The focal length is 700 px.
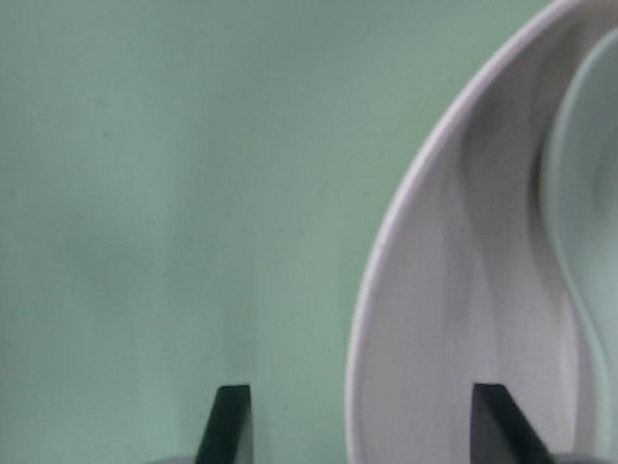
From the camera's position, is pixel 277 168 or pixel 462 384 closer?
pixel 277 168

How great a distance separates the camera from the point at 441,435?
0.177 metres

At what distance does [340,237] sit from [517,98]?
5.2 cm

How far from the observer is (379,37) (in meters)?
0.153

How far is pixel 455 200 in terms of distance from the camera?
16.3cm

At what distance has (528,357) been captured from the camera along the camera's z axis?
182 mm

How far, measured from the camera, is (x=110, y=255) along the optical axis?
0.147m

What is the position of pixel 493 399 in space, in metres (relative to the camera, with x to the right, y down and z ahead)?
(0.039, 0.035, 0.145)

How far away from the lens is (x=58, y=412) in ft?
0.493

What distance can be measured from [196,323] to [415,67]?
0.247 ft

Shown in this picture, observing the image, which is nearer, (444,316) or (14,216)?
(14,216)

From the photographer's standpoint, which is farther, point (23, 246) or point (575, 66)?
point (575, 66)

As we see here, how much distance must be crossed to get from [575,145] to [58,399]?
0.421ft

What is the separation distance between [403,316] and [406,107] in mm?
49

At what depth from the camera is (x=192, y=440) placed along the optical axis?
16.0 cm

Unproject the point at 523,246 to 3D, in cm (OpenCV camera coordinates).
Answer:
(5.4, 0.4, 17.3)

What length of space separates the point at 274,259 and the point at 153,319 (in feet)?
0.097

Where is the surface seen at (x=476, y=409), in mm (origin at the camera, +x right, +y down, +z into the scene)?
(37, 39, 152)

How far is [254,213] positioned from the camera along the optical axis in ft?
0.504

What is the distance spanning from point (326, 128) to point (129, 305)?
0.189ft

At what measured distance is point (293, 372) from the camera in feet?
0.540
